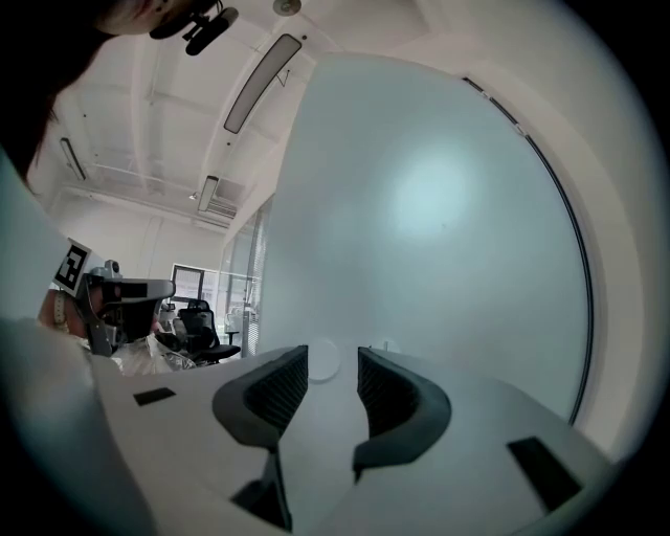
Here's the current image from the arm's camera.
The distance from the surface at <245, 262> to the surface at <276, 146> is 2.12 m.
The camera is separated from the surface at <224, 255> by 3.38 m.
Relative to the camera, the surface at <244, 232> sits at a depth of 2.40 m.
